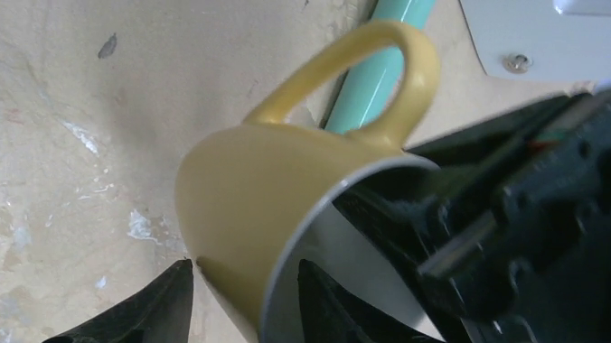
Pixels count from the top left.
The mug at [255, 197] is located 4.6 centimeters from the end effector's fingertips.
